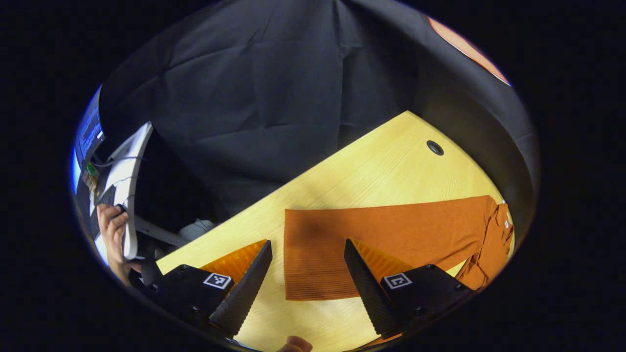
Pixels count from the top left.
(1) how far away is the spot at pixel x=311, y=208 from the camera in this shot
Solution: 18.1 centimeters.
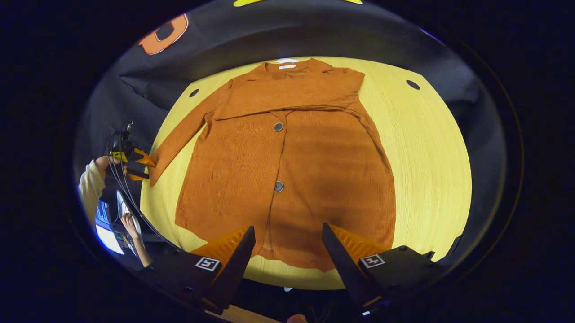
(2) how far away is the spot at pixel x=393, y=217 from the camera in this shot
Solution: 19.0 centimeters.
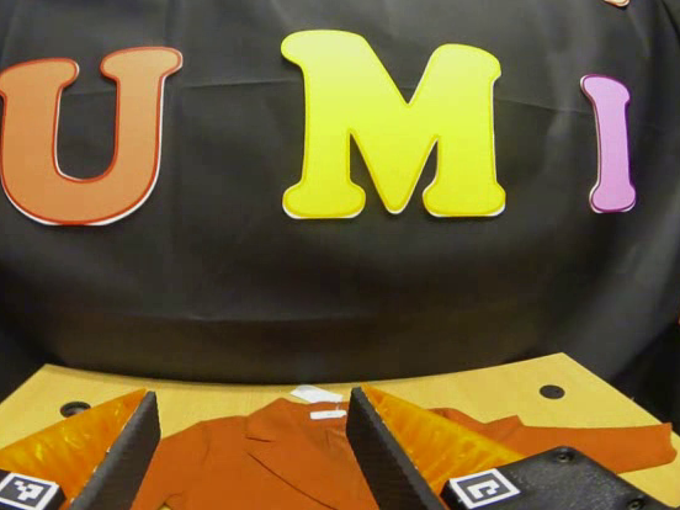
(3) how far away is the spot at pixel x=70, y=182 from the camera in this shot
Solution: 46.0 centimeters.
